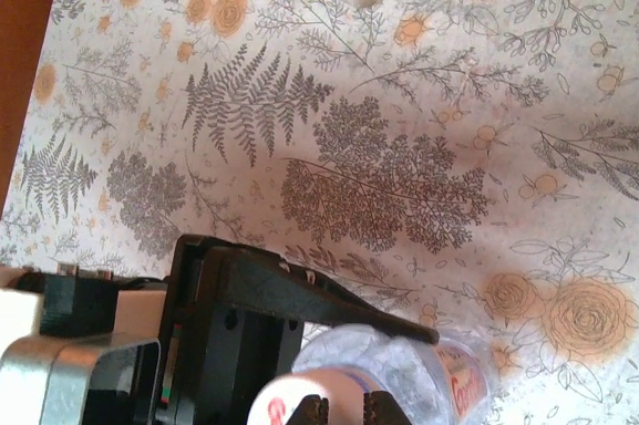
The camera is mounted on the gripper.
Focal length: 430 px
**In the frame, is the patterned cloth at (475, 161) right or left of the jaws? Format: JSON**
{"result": "right"}

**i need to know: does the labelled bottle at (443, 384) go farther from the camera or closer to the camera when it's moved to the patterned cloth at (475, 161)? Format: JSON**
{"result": "farther"}

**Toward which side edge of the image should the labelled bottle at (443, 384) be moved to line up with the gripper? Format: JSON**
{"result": "left"}

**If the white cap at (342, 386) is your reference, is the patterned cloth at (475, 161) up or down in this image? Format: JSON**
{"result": "up"}

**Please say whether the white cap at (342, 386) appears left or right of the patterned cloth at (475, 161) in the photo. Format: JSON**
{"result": "left"}

